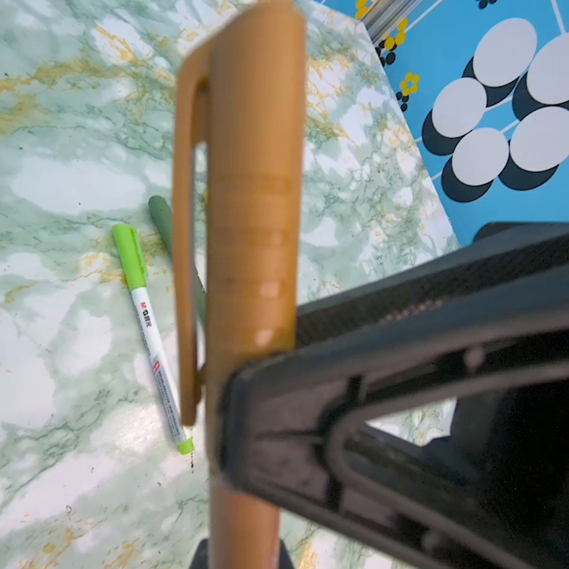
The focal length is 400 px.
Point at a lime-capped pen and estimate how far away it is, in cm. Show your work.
Position in the image: (125, 232)
Edges: (122, 224), (188, 453)
Size in the image = sqrt((188 - 122)^2 + (453 - 224)^2) = 238 px
Physical size: about 13.9 cm
Depth = focal length * physical size / size in the image = 400 * 13.9 / 238 = 23.4 cm
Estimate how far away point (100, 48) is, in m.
0.295
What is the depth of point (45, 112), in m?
0.253
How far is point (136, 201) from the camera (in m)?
0.276
